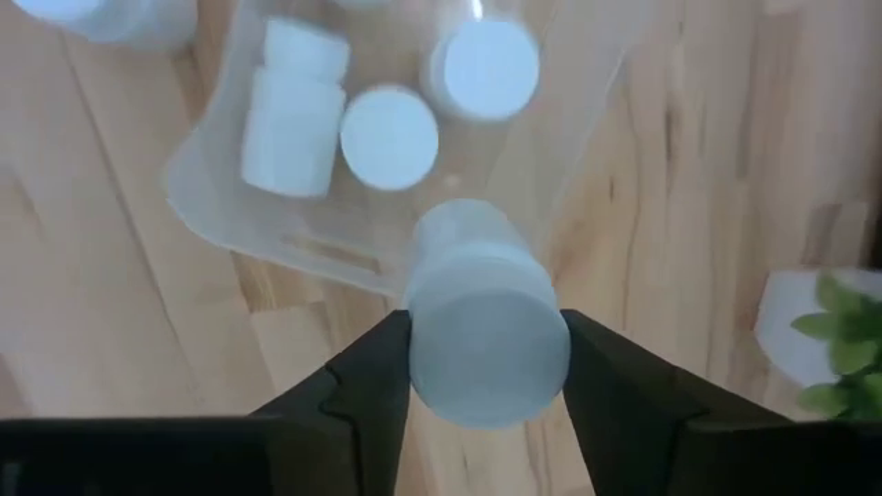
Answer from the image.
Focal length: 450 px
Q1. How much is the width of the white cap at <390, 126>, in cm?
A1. around 3.5 cm

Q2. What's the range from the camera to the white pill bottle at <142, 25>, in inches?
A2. around 6.6 in

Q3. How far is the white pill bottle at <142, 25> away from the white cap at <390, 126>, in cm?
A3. around 10.4 cm

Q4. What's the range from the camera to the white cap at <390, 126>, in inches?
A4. around 6.4 in

